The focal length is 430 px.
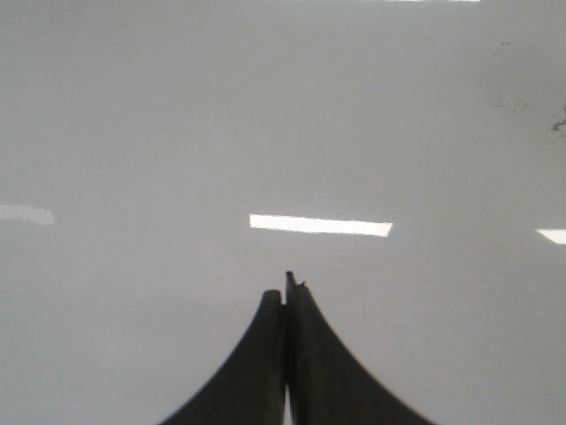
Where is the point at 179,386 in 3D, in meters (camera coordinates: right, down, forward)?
(-0.082, 0.150, 0.357)

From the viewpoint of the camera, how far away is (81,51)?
1.289 ft

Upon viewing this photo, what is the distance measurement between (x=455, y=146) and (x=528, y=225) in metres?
0.088

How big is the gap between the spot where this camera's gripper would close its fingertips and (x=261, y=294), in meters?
0.253

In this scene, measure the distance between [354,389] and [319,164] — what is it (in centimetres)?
31.4

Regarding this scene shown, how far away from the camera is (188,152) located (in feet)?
1.246

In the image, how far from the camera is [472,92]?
38.1 centimetres

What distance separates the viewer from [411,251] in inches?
14.41

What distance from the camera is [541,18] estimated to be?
0.389m

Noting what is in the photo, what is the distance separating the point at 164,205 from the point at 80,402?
0.564 ft

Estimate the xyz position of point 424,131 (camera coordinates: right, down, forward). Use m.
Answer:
(0.124, -0.061, 0.377)

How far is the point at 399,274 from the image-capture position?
36.4cm

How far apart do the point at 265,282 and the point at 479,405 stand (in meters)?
0.197

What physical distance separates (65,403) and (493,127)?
42.4cm

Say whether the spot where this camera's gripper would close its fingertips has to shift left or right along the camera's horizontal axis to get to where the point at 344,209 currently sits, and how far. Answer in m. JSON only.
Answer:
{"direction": "right", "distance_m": 0.052}

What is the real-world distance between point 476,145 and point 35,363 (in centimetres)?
41.0

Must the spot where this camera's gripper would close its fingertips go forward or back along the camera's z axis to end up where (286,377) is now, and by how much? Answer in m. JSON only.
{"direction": "back", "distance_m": 0.024}

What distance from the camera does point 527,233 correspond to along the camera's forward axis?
1.198 feet

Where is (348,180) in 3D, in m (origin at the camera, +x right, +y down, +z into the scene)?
(0.058, -0.019, 0.374)

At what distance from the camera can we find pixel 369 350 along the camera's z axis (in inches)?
14.11

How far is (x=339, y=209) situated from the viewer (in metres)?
0.371

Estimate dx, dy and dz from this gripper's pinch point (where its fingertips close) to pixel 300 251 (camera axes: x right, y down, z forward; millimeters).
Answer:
(14, 10, 252)
